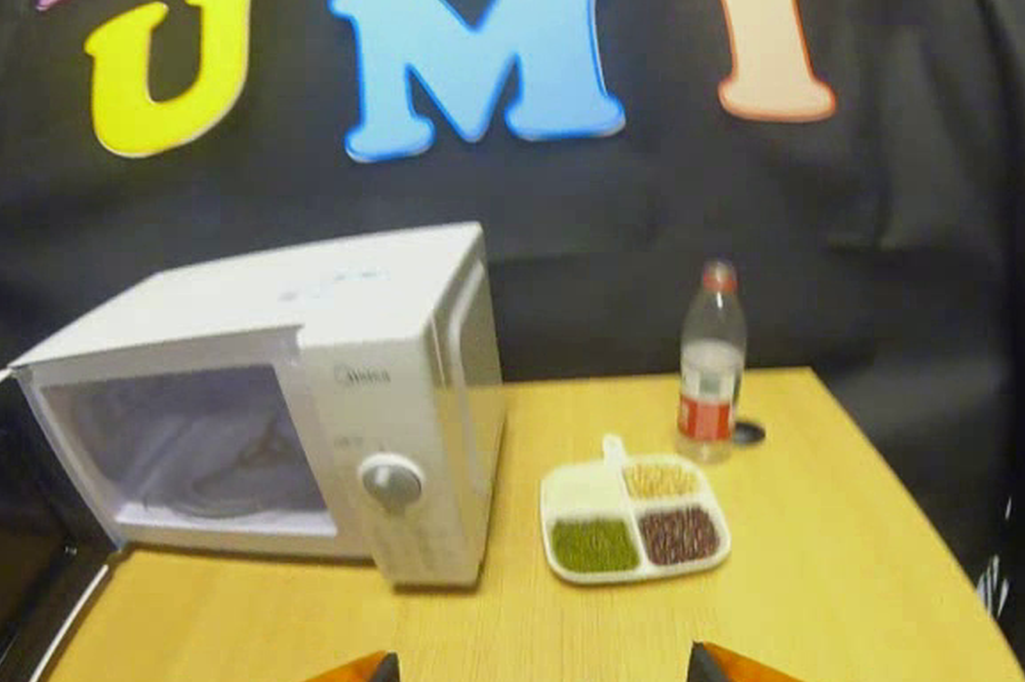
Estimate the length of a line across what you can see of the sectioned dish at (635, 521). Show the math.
Real size ≈ 15.9 cm
Edges: (540, 520), (714, 496)
Size in the image = √((714 - 540)² + (520 - 496)²) = 176 px
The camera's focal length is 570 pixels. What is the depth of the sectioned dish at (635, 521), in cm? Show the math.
Depth = focal length · real size / size in the image = 570 · 15.9 / 176 = 51.5 cm
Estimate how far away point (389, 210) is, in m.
0.64
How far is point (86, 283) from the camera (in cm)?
63.5
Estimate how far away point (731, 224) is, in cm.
64.6
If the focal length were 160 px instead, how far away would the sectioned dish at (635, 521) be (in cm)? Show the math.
Depth = focal length · real size / size in the image = 160 · 15.9 / 176 = 14.5 cm
